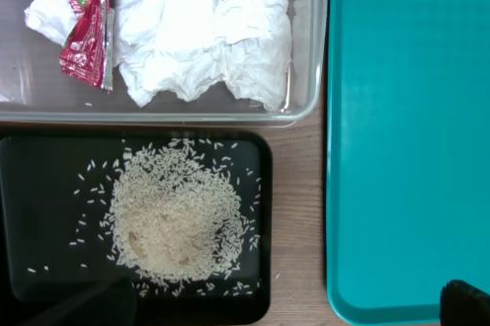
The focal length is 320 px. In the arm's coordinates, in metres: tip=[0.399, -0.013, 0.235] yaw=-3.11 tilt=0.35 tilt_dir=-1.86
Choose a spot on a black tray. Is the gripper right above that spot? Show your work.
Black tray: at (13, 295)
Spot straight below the gripper: (262, 182)
Offset right in the picture ≈ -0.251 m
Offset up in the picture ≈ -0.113 m
Picture right, in the arm's axes = (cos(yaw), sin(yaw)) = (cos(-3.11), sin(-3.11)) = (-1.000, -0.032)
Picture up, in the arm's axes = (-sin(yaw), cos(yaw)) = (0.032, -1.000)
Move = offset right × picture right + offset up × picture up = -0.251 × (-1.000, -0.032) + (-0.113) × (0.032, -1.000) = (0.247, 0.121) m
Goal = tip + move = (0.399, -0.013) + (0.247, 0.121) = (0.646, 0.108) m
Length of the move = √(0.247² + 0.121²) = 0.275 m
Lined up (within 0.02 m)? 0.275 ≥ 0.02, so no
